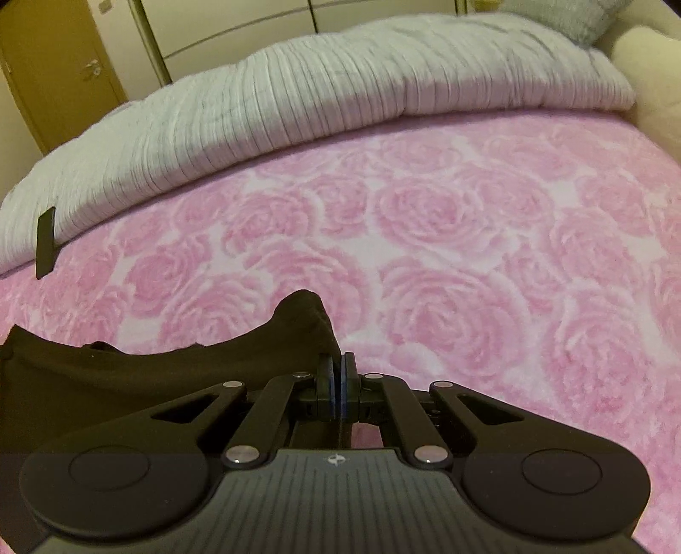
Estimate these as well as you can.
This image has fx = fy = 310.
Query: Does the point at 489,111 or the point at 303,27 sit farther from the camera?
Result: The point at 303,27.
Query: From this vantage point, how far off is the point at 223,46, in millimetres?
Result: 1233 mm.
Query: Is the point at 468,303 or is the point at 392,161 the farther one from the camera?
Result: The point at 392,161.
Query: Can you tell how far the point at 605,353 is from the camera, in millimetres?
Result: 185 mm.
